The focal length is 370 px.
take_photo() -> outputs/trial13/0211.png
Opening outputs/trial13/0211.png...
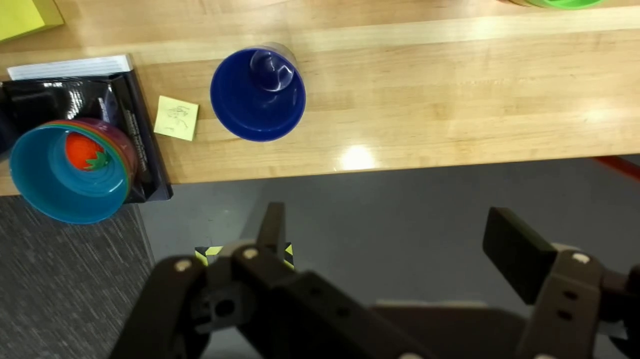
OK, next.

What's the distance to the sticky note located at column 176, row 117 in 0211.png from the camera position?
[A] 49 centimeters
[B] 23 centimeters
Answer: A
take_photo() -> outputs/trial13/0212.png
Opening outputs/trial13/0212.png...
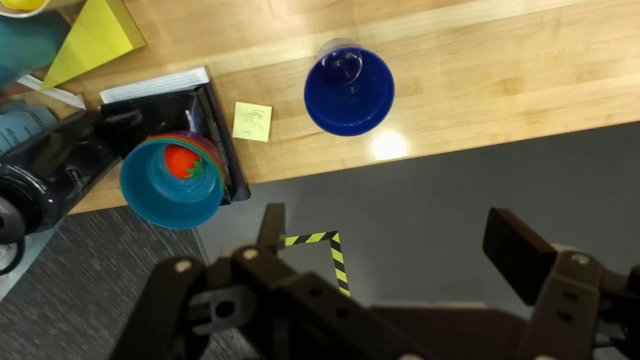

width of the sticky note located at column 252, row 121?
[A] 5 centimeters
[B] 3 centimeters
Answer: A
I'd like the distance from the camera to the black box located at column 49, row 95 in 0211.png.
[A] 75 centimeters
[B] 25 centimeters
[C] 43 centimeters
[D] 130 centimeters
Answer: C
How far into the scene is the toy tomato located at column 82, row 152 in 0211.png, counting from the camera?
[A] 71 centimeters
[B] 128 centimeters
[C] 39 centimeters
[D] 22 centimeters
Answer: C
